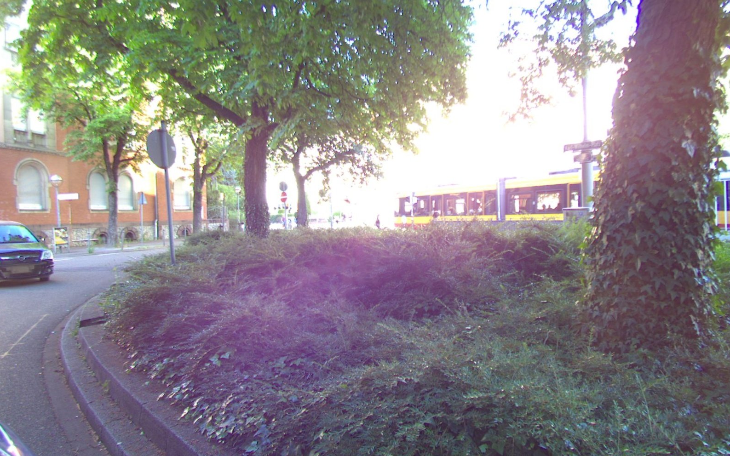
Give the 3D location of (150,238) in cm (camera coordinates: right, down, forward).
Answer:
(-1494, 69, 3242)

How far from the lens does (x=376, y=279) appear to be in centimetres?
591

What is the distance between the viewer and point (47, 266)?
11.9 m

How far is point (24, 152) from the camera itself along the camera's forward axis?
24.0 metres

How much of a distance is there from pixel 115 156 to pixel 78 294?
18.4 m

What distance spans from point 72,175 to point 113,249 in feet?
17.6

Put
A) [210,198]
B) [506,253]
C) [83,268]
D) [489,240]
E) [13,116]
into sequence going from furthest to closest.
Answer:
[210,198] → [13,116] → [83,268] → [489,240] → [506,253]

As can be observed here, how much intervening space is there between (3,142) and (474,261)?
26.2 m

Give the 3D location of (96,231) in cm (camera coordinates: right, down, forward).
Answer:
(-1647, 21, 2857)

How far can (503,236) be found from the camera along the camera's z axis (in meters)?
6.59

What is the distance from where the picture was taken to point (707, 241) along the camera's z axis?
2932 mm

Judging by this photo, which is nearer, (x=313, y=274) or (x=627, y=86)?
(x=627, y=86)

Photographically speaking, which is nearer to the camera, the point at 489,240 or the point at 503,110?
the point at 489,240

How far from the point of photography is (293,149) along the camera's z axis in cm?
2191

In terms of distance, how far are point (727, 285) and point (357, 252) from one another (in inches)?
158

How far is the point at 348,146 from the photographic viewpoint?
21199 millimetres

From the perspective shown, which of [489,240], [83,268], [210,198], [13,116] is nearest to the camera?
[489,240]

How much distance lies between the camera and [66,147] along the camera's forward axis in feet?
71.9

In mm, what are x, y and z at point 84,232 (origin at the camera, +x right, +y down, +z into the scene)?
(-16715, 253, 27781)

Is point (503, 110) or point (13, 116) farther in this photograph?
point (13, 116)

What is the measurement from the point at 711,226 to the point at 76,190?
31.1 m

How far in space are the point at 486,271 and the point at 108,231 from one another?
29.9 meters

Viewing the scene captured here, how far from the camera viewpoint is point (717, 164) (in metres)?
2.99
